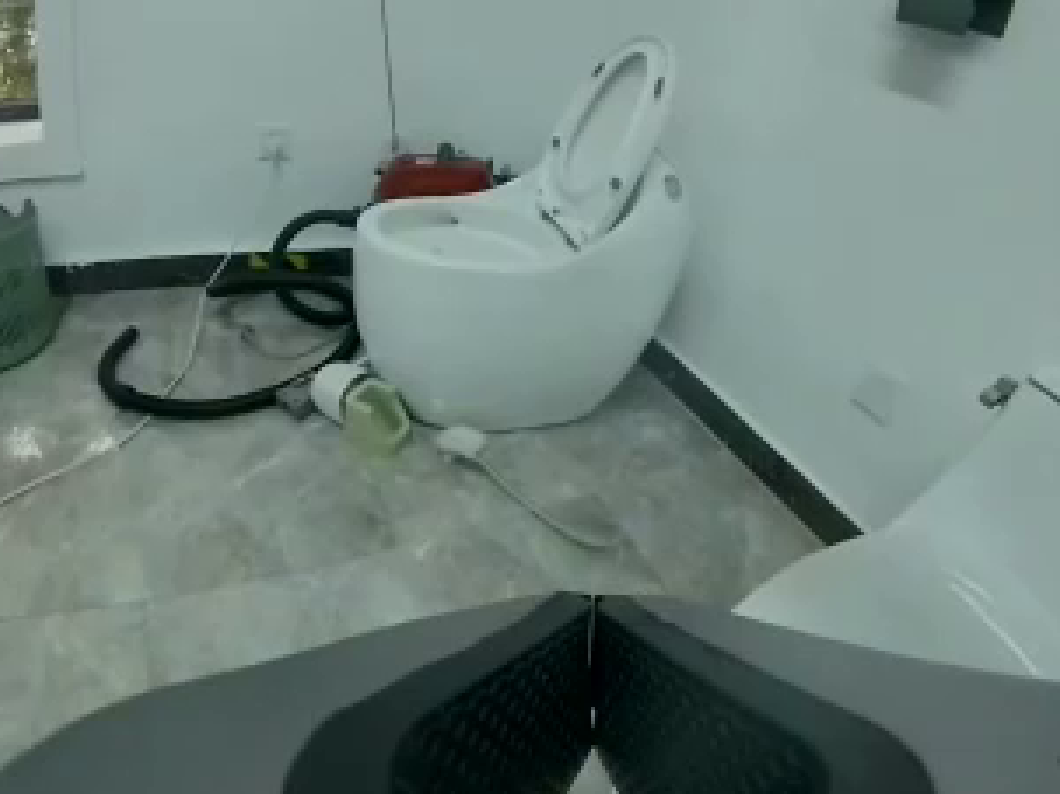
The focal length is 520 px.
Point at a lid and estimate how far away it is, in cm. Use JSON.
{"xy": [610, 169], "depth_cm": 94.6}
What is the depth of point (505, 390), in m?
1.031
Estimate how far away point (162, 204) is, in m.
1.173
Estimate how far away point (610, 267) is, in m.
0.949
